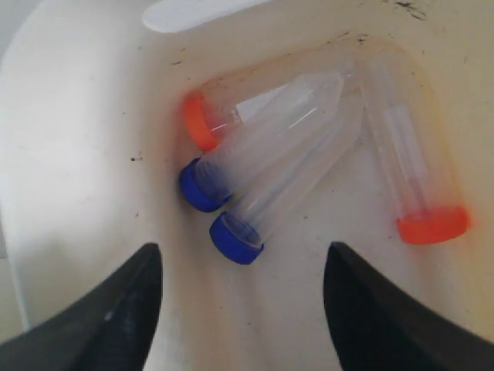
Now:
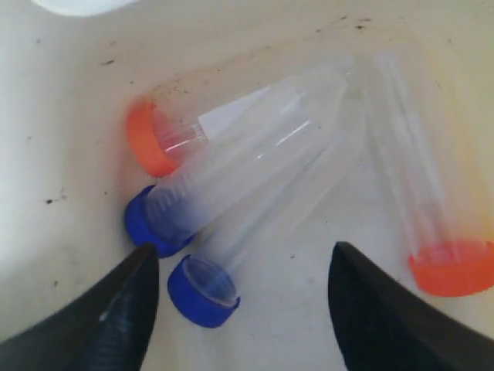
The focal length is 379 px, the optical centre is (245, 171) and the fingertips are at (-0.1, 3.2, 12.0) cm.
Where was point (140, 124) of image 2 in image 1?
[192, 110]
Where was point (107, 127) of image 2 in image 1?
[170, 111]
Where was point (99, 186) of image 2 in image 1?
[163, 155]
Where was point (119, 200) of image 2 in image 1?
[175, 167]
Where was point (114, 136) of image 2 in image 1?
[174, 118]
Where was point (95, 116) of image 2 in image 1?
[164, 101]
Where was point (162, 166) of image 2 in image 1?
[208, 142]
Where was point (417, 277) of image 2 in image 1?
[401, 233]
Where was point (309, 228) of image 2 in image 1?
[319, 196]
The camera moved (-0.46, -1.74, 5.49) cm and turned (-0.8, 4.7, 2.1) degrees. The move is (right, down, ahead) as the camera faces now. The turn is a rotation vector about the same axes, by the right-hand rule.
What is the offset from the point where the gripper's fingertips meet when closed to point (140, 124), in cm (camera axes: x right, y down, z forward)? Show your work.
Match in image 1: (192, 110)
Lens distortion: small
Corrected for the turn = (192, 110) rotated by (0.8, -4.7, -2.1) degrees = (157, 106)
Parallax in y = 106 - 124 = -18 px
Pixels from centre = 106 - 171 = -65 px
Depth = (focal length * move down - pixels from centre * move ahead) / parallax = (379 * (-1.74) - (-65) * 5.49) / (-18) = (-659.46 - (-356.85)) / (-18) = -302.61 / (-18) = 16.8 cm
Right of the camera = (x - centre x) * depth / focal length = (140 - 245) * 16.8 / 379 = -4.7 cm
Down from the camera = (y - centre y) * depth / focal length = (124 - 171) * 16.8 / 379 = -2.1 cm
Offset = (right, down, depth) - fingertips = (-4.7, -2.1, 16.8) - (-0.1, 3.2, 12.0) = (-4.6, -5.3, 4.8) cm
Between the fingers? no
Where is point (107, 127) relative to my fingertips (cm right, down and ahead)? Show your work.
Match in image 1: (170, 111)
Lens distortion: small
Corrected for the turn = (170, 111) rotated by (0.8, -4.7, -2.1) degrees = (135, 108)
Parallax in x = 135 - 107 = 28 px
Pixels from centre = 135 - 245 = -110 px
Depth = (focal length * move right - pixels from centre * move ahead) / parallax = (379 * (-0.46) - (-110) * 5.49) / 28 = (-174.34 - (-603.9)) / 28 = 429.56 / 28 = 15.3 cm
Right of the camera = (x - centre x) * depth / focal length = (107 - 245) * 15.3 / 379 = -5.6 cm
Down from the camera = (y - centre y) * depth / focal length = (127 - 171) * 15.3 / 379 = -1.8 cm
Offset = (right, down, depth) - fingertips = (-5.6, -1.8, 15.3) - (-0.1, 3.2, 12.0) = (-5.5, -5.0, 3.3) cm
Between the fingers? no
